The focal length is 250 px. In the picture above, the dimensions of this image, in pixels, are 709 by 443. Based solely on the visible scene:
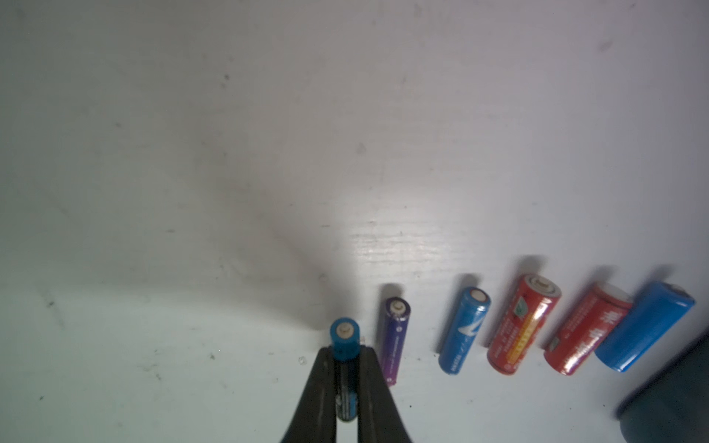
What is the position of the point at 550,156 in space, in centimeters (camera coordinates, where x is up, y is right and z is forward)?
(1.9, 6.4, 8.0)

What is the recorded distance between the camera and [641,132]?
81 mm

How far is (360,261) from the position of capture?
90 millimetres

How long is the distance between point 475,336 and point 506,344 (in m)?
0.019

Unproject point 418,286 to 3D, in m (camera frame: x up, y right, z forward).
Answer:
(-0.026, 0.027, 0.099)

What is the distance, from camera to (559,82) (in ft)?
0.228

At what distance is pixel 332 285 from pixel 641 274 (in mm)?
146

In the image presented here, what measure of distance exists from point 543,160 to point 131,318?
14.8 cm

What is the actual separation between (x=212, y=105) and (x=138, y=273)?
0.187ft

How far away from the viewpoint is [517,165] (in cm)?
8.0

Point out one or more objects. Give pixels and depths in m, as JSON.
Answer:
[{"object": "slim blue battery", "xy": [345, 336], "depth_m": 0.080}]

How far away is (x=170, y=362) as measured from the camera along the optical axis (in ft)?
0.324

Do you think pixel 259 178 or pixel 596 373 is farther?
pixel 596 373

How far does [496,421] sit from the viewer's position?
17.0 cm

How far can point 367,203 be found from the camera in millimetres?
79

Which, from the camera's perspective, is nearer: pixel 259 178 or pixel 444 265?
pixel 259 178

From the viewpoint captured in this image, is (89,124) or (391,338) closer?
(89,124)

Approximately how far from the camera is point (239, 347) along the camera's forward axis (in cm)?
10.1
